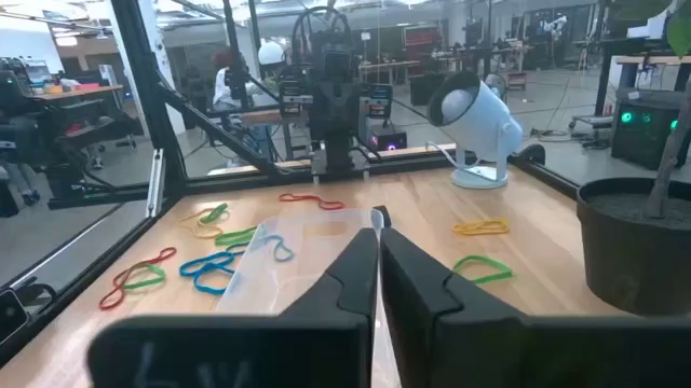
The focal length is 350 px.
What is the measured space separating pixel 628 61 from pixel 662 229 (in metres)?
3.939

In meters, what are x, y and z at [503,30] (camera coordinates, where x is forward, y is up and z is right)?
(3.780, 1.769, 1.716)

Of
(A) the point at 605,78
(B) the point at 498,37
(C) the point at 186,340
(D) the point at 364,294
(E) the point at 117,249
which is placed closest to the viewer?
(C) the point at 186,340

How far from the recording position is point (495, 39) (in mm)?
3798

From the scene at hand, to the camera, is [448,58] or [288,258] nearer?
[288,258]

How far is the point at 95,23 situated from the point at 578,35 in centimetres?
544.8

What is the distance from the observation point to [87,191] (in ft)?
2.520

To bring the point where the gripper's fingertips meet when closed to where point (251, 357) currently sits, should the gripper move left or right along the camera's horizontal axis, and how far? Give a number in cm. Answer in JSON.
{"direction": "left", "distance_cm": 2.0}

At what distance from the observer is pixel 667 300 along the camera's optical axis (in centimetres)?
30.3

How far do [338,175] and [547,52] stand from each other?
416.5 centimetres

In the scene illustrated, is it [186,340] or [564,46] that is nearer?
[186,340]

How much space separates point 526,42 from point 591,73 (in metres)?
0.804

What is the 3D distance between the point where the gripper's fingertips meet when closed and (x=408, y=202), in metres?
0.517

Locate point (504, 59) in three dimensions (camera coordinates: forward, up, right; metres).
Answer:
(3.874, 1.486, 1.768)

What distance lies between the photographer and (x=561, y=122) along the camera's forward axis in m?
3.775

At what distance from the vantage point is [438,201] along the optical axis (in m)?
0.610

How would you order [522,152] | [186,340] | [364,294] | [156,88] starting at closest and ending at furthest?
[186,340] < [364,294] < [156,88] < [522,152]

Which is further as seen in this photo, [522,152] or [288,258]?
[522,152]

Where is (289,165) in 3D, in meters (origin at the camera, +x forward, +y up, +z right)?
(0.827, 0.065, -0.132)

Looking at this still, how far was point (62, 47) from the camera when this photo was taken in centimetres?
389.8

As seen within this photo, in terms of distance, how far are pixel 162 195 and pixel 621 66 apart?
4.096 meters

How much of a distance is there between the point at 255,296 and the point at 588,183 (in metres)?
0.384

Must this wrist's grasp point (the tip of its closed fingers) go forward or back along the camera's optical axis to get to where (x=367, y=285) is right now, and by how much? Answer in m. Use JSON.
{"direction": "back", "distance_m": 0.039}

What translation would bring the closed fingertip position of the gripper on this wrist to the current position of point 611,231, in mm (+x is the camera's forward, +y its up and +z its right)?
(190, -15, 219)

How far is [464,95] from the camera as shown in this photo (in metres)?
0.592

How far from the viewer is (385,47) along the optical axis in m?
3.740

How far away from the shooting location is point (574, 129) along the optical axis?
3.652 meters
